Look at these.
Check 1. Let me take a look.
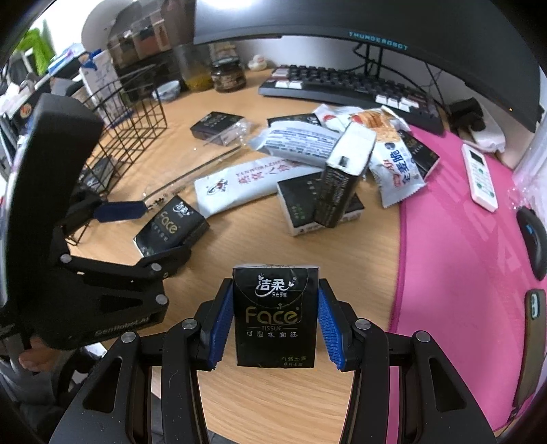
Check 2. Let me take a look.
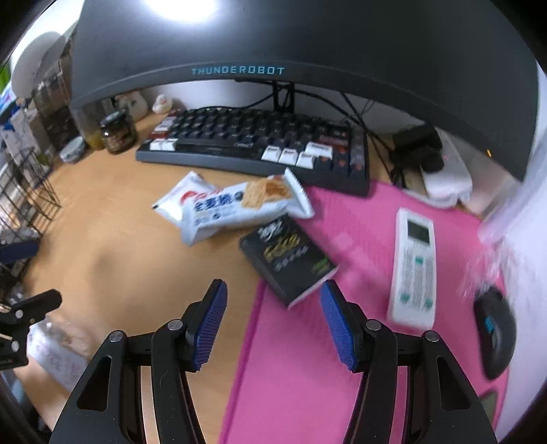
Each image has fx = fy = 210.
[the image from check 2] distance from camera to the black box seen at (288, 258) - 0.15 meters
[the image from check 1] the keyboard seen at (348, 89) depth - 0.26 meters
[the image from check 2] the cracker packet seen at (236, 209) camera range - 0.17 meters
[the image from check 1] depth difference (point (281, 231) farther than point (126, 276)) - 0.08 meters
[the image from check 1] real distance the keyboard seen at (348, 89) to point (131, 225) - 0.36 meters
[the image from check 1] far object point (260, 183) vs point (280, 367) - point (260, 183)
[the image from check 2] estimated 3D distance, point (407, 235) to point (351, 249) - 0.06 meters
